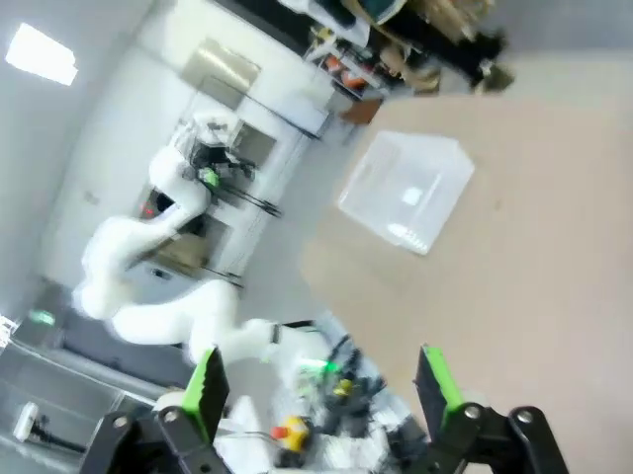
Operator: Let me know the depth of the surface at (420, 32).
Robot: Roughly 164.2 centimeters.
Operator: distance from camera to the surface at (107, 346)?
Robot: Roughly 417.3 centimeters.
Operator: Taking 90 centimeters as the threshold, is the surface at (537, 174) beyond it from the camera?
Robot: No.
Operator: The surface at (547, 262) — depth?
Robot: Roughly 41.8 centimeters.
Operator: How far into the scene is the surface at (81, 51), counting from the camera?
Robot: Roughly 222.2 centimeters.
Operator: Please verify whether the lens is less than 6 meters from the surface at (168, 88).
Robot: Yes.
